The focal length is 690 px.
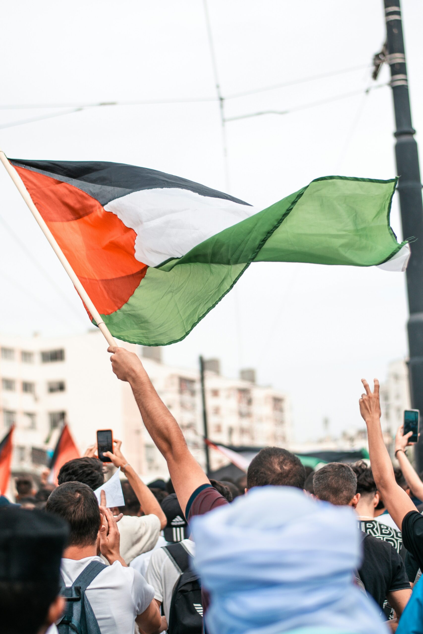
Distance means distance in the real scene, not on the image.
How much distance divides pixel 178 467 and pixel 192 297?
183 cm

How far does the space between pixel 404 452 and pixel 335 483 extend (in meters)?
0.91

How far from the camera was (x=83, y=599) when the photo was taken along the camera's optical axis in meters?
3.04

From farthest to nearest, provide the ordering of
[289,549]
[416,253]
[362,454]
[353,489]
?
[362,454] > [416,253] > [353,489] > [289,549]

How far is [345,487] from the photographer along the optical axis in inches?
151

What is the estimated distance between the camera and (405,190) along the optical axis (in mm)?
6102

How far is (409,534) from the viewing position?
3008mm

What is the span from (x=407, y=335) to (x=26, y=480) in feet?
19.0

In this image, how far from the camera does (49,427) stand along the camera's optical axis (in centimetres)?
7800

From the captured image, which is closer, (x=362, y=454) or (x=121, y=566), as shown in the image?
(x=121, y=566)

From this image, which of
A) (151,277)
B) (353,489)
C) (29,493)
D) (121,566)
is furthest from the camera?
(29,493)

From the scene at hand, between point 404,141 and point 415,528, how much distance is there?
409 cm

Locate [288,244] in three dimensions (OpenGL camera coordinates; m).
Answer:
(0.46, 0.43, -4.16)

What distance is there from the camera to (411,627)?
225 cm

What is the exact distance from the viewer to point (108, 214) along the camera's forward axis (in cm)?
479

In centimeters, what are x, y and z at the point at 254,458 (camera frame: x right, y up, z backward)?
(22, -74, -362)

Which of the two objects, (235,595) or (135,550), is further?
(135,550)

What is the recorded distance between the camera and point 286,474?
3.50 metres

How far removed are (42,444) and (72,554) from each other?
77.2m

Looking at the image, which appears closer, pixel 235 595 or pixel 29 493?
pixel 235 595

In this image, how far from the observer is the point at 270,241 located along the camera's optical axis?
4.17 meters

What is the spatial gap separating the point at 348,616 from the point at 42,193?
3.84m

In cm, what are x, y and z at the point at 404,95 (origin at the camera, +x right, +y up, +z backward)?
(172, 198, -621)
